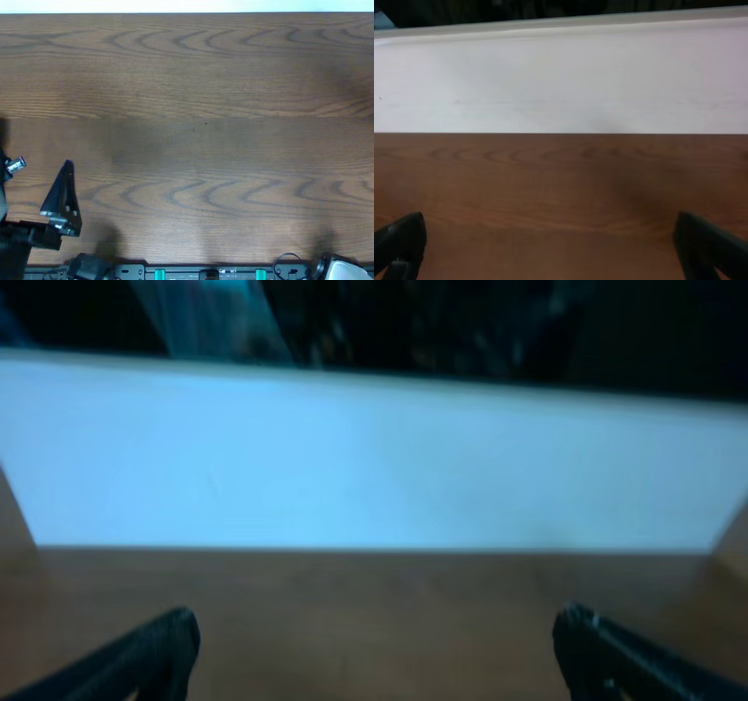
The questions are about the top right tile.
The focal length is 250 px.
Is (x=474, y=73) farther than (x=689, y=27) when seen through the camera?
Yes

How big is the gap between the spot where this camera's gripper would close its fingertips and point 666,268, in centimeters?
59.9

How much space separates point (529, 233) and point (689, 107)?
1.929ft

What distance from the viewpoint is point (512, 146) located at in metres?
0.87

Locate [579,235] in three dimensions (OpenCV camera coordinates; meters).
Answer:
(0.045, 0.242, 0.645)

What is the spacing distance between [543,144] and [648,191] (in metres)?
0.36

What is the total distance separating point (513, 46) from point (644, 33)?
333 mm

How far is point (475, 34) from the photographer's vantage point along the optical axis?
644 millimetres

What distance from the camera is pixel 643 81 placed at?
715 mm

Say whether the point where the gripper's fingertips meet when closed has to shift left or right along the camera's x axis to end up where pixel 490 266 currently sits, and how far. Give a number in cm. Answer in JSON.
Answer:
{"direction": "left", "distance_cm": 16.7}

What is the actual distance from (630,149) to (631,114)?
113mm

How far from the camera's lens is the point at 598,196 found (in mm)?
717

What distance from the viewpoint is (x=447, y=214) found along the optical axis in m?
0.71

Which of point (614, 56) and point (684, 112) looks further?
point (684, 112)

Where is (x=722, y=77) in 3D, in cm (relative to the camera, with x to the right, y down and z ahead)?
(42.9, -16.7, 68.9)

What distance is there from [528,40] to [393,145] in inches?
26.46

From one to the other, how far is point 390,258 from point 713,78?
2.613ft

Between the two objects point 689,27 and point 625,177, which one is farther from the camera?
point 625,177

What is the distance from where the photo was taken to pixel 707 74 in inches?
26.96

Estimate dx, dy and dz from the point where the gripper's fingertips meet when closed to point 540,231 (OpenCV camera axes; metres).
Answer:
(-0.049, 0.204, 0.562)

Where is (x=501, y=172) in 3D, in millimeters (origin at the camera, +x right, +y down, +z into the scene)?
(-188, 105, 796)

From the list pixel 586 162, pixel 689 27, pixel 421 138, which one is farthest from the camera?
pixel 421 138

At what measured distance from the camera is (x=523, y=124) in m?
0.88

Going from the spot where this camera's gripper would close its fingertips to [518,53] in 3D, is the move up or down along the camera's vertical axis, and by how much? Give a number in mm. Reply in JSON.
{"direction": "up", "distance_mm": 269}

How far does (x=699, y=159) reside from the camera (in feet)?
2.55

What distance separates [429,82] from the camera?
76.8 cm

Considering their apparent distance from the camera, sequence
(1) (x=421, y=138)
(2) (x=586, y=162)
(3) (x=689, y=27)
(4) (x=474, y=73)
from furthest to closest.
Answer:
1. (1) (x=421, y=138)
2. (2) (x=586, y=162)
3. (4) (x=474, y=73)
4. (3) (x=689, y=27)
